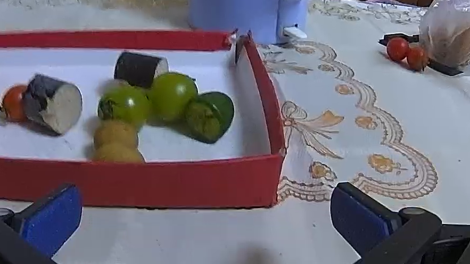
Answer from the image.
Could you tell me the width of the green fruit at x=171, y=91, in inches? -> 1.2 inches.
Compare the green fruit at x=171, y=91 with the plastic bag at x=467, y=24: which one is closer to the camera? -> The green fruit.
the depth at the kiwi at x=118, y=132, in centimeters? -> 22.9 centimeters.
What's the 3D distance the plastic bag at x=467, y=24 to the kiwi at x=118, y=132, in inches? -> 14.4 inches.
